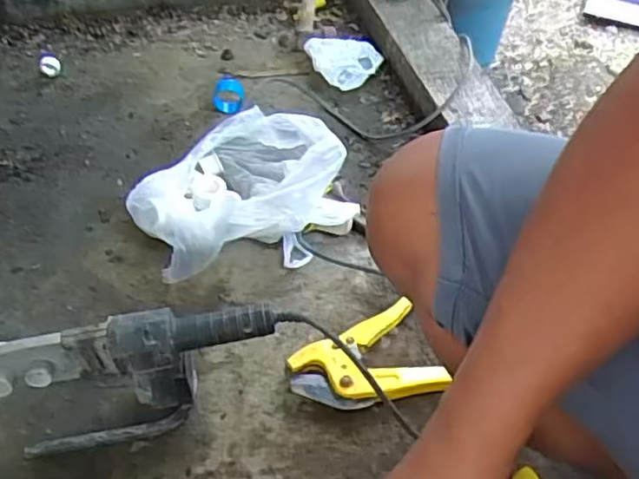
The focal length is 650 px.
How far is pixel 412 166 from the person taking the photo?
45.1 cm

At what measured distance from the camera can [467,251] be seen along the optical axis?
1.340 ft

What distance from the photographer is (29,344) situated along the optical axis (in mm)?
626

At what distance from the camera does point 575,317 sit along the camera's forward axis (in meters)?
0.32

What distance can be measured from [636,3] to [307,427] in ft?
5.83

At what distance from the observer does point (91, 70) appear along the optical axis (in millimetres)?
1138

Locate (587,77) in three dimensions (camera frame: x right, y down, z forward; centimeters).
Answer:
(69.1, -41.8, 167.6)

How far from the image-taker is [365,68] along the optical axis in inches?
44.92

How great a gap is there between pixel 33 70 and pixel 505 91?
1.10 m

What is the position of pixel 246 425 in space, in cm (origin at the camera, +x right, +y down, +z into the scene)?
(-7.9, 20.0, 69.6)

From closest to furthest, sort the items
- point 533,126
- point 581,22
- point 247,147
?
1. point 247,147
2. point 533,126
3. point 581,22

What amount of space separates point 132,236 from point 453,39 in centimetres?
65.4

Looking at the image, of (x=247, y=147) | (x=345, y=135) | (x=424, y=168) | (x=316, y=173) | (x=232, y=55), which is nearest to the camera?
(x=424, y=168)

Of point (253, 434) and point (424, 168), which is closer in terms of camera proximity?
point (424, 168)

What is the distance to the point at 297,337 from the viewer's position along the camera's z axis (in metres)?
0.77

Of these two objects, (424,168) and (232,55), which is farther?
(232,55)

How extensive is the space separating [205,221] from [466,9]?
84.8 cm

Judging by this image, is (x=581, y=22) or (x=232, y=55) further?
(x=581, y=22)

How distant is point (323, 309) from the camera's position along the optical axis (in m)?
0.81

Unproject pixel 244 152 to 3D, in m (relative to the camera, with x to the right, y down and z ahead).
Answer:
(-0.110, -0.127, 0.947)

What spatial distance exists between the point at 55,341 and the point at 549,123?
1285 millimetres

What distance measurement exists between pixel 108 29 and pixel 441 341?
1019 mm

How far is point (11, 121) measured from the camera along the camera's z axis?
1.03 meters
